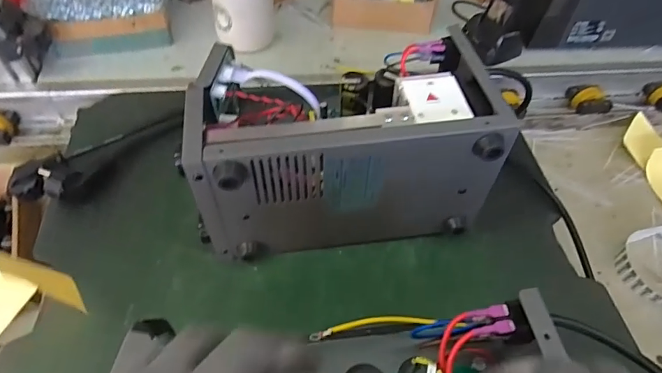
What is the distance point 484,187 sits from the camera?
421 millimetres

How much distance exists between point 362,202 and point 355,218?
25mm

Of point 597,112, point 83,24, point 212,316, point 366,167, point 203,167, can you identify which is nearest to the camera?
point 203,167

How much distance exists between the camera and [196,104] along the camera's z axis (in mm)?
362

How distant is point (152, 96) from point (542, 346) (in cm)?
56.0

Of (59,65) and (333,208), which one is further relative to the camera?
(59,65)

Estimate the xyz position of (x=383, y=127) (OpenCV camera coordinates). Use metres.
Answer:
(0.045, -0.050, 0.366)

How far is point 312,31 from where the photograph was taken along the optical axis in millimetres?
733

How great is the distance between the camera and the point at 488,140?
35.9cm

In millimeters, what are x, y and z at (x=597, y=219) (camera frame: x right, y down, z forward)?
(391, 49, 628)

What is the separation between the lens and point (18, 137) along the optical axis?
2.027 feet

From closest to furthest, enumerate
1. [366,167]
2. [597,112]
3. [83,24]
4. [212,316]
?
1. [366,167]
2. [212,316]
3. [83,24]
4. [597,112]

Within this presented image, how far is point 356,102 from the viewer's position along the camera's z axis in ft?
1.470

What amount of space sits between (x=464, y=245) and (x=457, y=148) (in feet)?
0.457

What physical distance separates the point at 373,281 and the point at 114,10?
0.541 meters

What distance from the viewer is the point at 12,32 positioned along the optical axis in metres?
0.556

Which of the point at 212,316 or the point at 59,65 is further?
the point at 59,65

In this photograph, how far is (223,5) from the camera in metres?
0.628

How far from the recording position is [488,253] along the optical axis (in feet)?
1.504

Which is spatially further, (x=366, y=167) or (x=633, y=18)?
(x=633, y=18)

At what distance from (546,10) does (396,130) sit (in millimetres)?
490

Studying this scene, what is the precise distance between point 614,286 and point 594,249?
0.060 metres

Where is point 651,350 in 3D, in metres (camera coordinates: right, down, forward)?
(0.392, 0.200, 0.523)
